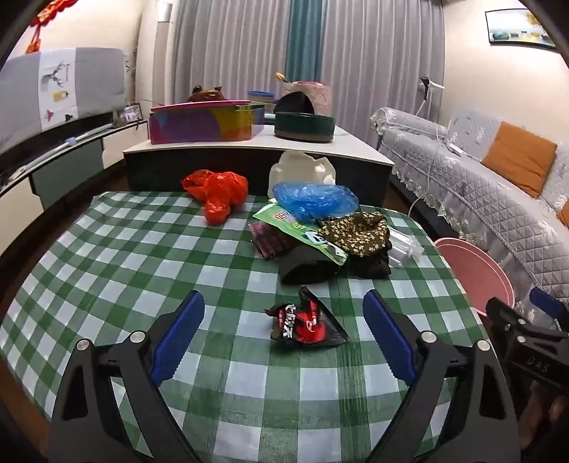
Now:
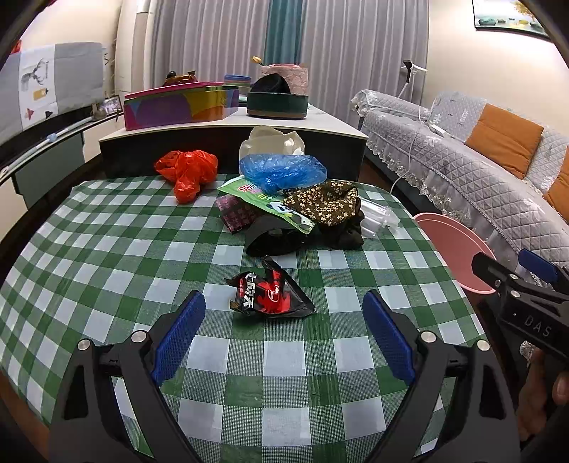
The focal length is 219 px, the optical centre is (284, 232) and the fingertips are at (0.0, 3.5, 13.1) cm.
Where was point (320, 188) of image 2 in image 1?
[353, 218]
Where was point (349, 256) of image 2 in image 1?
[377, 285]
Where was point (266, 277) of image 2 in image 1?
[302, 307]
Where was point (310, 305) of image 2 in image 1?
[343, 334]
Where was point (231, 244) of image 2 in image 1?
[265, 271]
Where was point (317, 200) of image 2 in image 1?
[349, 231]
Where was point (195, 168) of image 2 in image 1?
[226, 190]
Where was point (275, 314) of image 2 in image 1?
[312, 343]
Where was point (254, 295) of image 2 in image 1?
[293, 325]
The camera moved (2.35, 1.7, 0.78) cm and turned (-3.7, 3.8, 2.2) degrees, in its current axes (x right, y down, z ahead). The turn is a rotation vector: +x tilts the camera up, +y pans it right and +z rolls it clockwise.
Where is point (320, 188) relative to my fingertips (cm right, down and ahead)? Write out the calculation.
Same point in image 1: (353, 218)
Lens distortion: too large to triangulate
Depth by eye ≈ 26.6 cm
Right of the camera ≈ 4.4 cm
Down from the camera ≈ -5.5 cm
Offset = (right, down, depth) - fingertips = (4.4, -5.5, 26.6) - (0.0, 3.5, 13.1) = (4.4, -9.0, 13.5) cm
Between the fingers? no
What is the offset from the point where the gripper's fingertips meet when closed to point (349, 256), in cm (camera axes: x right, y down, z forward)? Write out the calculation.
Same point in image 1: (377, 285)
Lens distortion: too large to triangulate
Depth by eye ≈ 25.2 cm
Right of the camera ≈ 7.6 cm
Down from the camera ≈ 2.9 cm
Offset = (right, down, depth) - fingertips = (7.6, 2.9, 25.2) - (0.0, 3.5, 13.1) = (7.6, -0.6, 12.1) cm
Between the fingers? no
